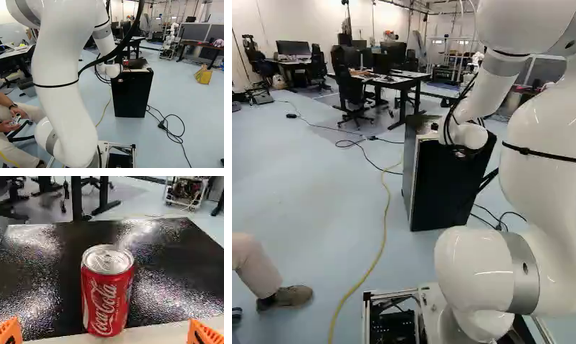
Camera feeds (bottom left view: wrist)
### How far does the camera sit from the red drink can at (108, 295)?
Around 22.0 cm.

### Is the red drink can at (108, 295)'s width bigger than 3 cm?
Yes.

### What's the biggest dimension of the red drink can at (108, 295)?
Around 11.0 cm.

